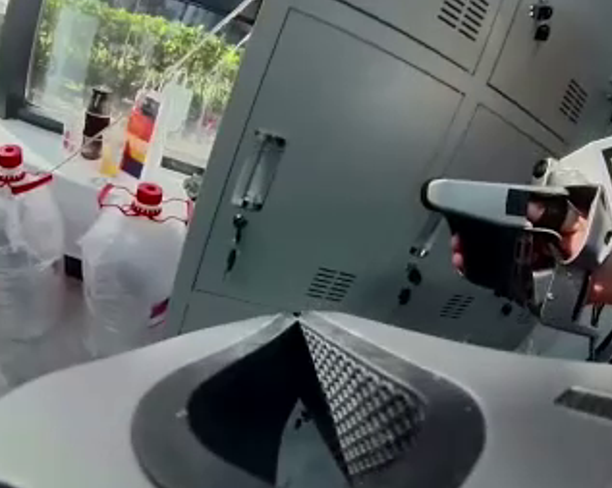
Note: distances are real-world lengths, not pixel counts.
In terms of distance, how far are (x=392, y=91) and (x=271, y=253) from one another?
27.9cm

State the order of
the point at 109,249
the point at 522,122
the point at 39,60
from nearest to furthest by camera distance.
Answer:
the point at 522,122 → the point at 109,249 → the point at 39,60

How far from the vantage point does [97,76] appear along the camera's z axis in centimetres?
80.8

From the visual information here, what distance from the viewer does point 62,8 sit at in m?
0.64

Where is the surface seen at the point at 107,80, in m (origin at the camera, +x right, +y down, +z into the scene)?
(-0.739, -0.575, 0.822)

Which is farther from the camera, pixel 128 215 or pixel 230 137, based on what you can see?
pixel 128 215

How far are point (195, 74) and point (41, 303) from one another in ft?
2.91

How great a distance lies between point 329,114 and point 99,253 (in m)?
0.57

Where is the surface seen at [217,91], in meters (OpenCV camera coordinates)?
(-0.321, -0.542, 0.923)

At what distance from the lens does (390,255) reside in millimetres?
473

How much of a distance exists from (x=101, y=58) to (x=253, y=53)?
964mm

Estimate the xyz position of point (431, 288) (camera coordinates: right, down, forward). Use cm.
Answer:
(23.2, 8.8, 53.7)

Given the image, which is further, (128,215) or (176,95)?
(176,95)

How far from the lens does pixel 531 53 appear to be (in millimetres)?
319

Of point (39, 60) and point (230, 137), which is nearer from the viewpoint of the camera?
point (230, 137)

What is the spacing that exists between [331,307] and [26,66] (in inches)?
53.54

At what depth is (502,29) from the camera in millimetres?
295

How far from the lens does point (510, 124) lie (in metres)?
0.38

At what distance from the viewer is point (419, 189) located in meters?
0.41

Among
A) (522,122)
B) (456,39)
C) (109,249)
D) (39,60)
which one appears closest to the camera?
(456,39)

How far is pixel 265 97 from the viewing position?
1.001 feet

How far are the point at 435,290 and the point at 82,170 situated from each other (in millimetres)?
1022

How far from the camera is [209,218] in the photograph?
383mm
